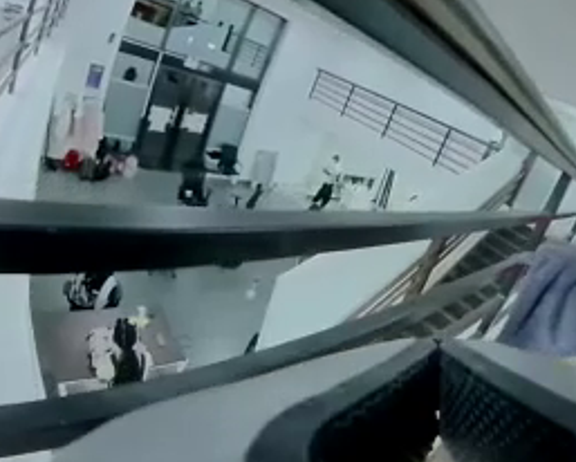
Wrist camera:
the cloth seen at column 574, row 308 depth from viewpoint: 9.4 in
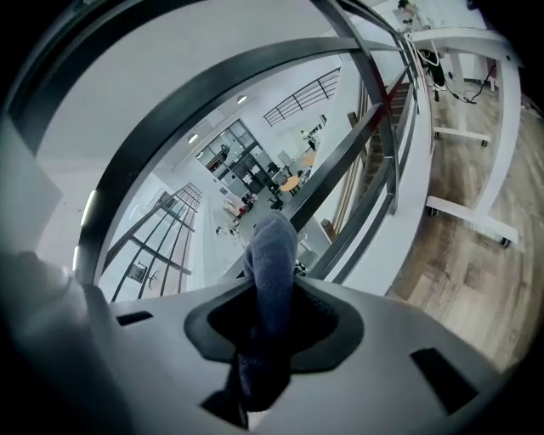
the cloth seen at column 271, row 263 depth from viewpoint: 3.9 in
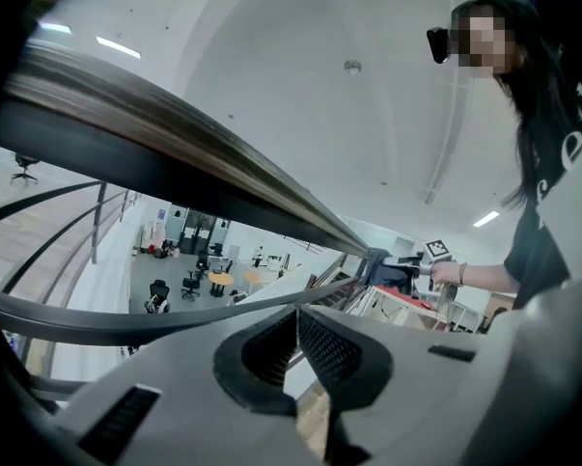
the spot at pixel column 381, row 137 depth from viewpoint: 107.3 in
